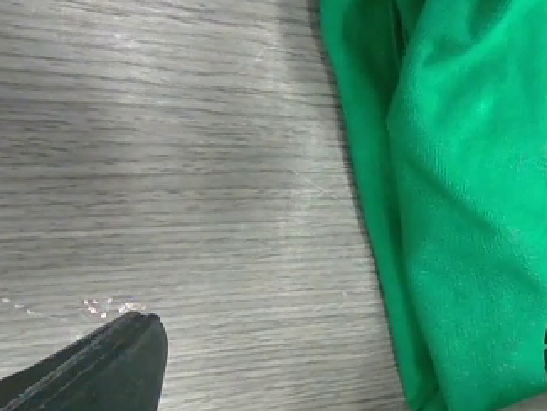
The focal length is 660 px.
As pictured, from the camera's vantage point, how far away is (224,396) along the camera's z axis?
8.05 inches

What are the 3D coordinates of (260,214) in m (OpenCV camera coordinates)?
(-0.003, 0.003, 0.190)

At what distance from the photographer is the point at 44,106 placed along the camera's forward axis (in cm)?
16.2

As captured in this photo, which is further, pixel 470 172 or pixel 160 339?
pixel 470 172

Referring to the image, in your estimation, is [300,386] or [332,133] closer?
[332,133]

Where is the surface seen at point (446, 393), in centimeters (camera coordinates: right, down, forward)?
(5.7, 6.2, 21.1)

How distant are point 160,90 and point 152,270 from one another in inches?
1.88

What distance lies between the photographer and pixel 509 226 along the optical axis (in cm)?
18.7

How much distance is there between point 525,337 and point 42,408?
16.2cm

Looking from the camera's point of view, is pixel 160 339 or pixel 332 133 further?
pixel 332 133

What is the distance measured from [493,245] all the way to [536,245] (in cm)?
1.5

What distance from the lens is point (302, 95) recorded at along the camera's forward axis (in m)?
0.18

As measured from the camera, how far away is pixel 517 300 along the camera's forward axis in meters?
0.20

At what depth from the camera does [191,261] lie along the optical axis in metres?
0.19

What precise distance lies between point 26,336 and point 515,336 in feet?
0.48

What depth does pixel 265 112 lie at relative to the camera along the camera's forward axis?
7.17 inches

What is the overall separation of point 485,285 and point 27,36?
0.462 ft

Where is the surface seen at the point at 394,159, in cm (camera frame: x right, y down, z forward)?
(3.3, -1.3, 17.8)

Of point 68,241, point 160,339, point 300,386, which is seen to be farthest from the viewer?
point 300,386

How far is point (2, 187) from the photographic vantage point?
16.4 centimetres

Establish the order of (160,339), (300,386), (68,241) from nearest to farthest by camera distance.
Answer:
(160,339) → (68,241) → (300,386)

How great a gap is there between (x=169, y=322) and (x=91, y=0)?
8.6 centimetres

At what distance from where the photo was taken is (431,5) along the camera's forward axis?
16.3 cm
